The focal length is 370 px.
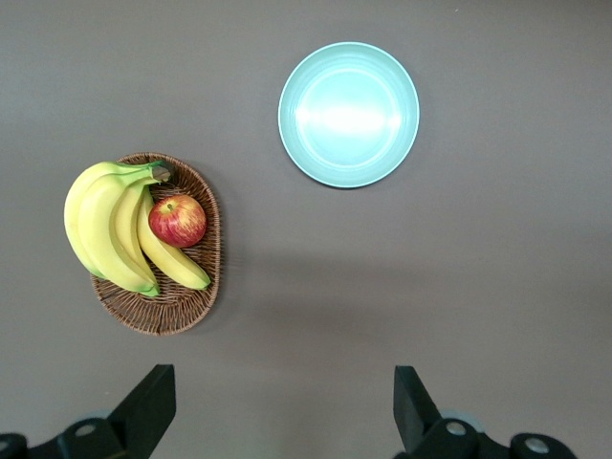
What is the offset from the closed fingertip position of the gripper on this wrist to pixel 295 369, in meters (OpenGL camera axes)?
(-0.013, -0.161, -0.443)

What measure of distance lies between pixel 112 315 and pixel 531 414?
688 millimetres

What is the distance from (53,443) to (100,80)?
1.926 feet

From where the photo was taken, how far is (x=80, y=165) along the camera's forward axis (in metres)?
0.576

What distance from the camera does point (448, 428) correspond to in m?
0.103

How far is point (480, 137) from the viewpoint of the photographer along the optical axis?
21.11 inches

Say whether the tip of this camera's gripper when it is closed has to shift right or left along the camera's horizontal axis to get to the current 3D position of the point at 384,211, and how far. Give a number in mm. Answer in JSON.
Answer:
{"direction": "right", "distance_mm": 125}

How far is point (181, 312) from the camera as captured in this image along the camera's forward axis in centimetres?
58.8

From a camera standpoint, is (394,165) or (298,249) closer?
(394,165)

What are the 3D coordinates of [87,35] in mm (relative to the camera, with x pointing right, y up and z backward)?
(-328, 293, -544)

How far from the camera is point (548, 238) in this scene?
1.812ft

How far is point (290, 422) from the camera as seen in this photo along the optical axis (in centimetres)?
62.3

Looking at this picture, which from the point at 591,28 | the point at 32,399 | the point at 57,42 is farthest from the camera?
the point at 32,399

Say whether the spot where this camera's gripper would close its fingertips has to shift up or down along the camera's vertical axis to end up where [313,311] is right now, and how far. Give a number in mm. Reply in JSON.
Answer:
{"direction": "down", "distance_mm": 61}

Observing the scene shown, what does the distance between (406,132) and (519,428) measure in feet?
1.682

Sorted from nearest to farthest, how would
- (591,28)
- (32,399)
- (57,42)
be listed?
(591,28), (57,42), (32,399)

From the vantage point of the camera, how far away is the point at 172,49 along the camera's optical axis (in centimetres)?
54.1

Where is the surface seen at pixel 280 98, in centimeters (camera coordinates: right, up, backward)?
(-4.0, 18.9, -51.8)

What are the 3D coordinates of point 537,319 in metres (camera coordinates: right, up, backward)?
(0.356, -0.134, -0.572)

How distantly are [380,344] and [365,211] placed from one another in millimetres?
215

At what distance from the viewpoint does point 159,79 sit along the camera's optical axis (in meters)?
0.549

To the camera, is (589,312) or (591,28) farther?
(589,312)

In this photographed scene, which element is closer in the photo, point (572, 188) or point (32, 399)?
point (572, 188)

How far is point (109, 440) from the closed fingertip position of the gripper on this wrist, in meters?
0.079

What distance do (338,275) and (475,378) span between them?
0.914 feet

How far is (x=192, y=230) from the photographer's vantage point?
52.0 cm

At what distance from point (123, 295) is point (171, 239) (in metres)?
0.152
